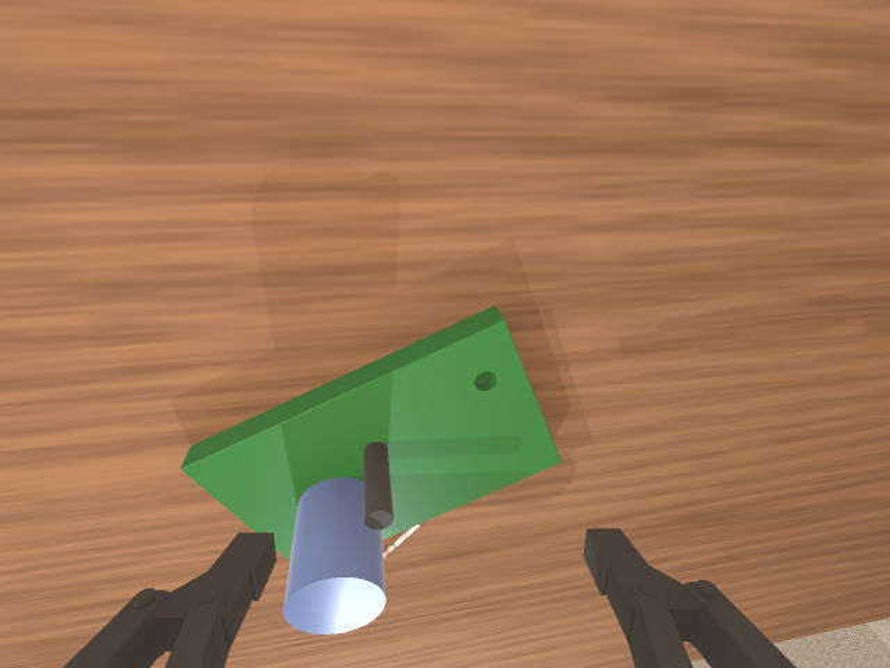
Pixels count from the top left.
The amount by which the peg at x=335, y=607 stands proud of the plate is 5.7 cm.
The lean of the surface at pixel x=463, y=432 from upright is 90°.
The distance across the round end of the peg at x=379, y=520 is 1.3 cm.
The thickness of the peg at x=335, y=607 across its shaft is 4.7 cm.
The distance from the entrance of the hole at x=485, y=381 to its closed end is 0.6 cm.
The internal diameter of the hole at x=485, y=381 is 1.2 cm.
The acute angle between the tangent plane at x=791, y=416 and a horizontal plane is 0°.
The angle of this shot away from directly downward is 32°.
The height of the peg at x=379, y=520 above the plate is 4.4 cm.
